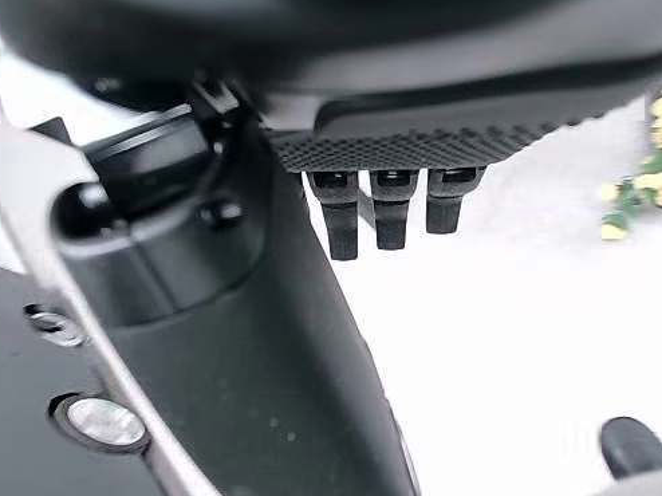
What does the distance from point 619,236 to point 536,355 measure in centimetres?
19.2

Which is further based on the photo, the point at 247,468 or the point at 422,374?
the point at 422,374

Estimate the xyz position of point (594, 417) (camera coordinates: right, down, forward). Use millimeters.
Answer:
(320, 206, 468)

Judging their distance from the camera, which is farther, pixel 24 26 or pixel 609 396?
pixel 609 396

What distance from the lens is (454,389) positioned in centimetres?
56.1

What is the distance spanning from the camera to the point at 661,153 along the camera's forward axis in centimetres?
50.3

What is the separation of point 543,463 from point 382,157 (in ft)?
1.789

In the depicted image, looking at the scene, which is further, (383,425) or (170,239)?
(383,425)

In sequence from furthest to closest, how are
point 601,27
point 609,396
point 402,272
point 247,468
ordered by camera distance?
1. point 402,272
2. point 609,396
3. point 247,468
4. point 601,27

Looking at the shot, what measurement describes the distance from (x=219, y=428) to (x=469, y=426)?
559 mm

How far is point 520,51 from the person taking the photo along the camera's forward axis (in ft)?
0.138

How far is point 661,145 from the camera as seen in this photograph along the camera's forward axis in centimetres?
50.4

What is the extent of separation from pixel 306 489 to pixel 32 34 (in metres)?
0.072

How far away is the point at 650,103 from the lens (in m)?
0.582

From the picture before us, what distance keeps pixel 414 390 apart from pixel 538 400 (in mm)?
168

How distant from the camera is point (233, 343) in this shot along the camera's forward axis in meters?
0.053

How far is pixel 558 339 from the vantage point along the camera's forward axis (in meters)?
0.521

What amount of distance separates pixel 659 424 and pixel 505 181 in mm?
389

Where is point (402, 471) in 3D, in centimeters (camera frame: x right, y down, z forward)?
(1.5, 4.7, 8.2)

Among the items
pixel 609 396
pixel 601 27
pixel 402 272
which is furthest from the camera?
pixel 402 272

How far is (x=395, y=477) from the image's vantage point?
0.079 meters

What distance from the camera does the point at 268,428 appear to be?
0.196 feet

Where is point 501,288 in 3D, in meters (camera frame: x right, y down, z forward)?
(0.251, 0.061, 0.587)
